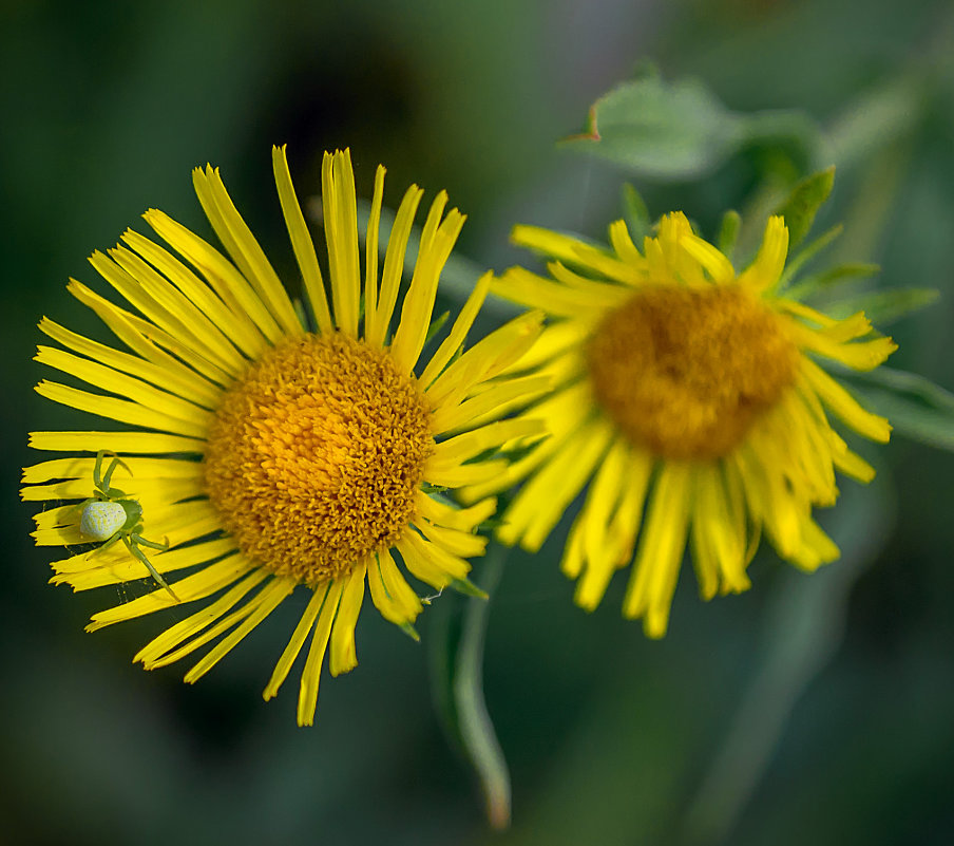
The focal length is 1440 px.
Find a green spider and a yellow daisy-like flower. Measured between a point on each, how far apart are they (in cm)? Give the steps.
Green spider: at (117, 518), depth ≈ 8.9 cm
Yellow daisy-like flower: at (281, 427), depth ≈ 9.1 cm
Offset in the image plane ≈ 1.1 cm
Depth offset = 9.1 - 8.9 = 0.2 cm
Total distance = √(offset in the image plane² + depth offset²) = √(1.1² + 0.2²) = 1.1 cm
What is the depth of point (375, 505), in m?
0.088
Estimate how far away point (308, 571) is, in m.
0.091
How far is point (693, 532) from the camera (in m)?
0.104
